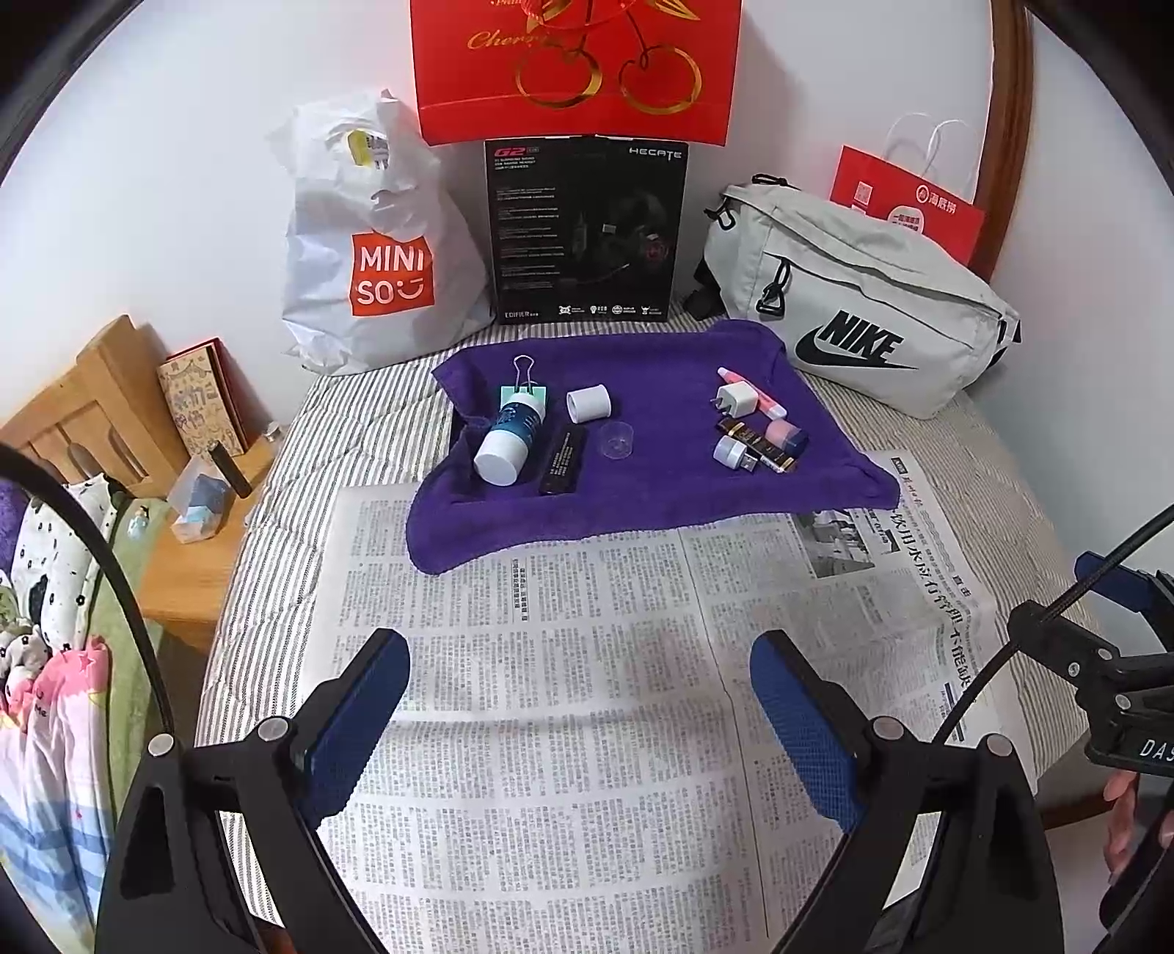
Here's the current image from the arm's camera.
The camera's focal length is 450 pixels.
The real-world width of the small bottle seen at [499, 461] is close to 3cm.
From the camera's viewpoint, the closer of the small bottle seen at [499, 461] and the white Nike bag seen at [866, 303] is the small bottle.
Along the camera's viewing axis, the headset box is 41cm out.
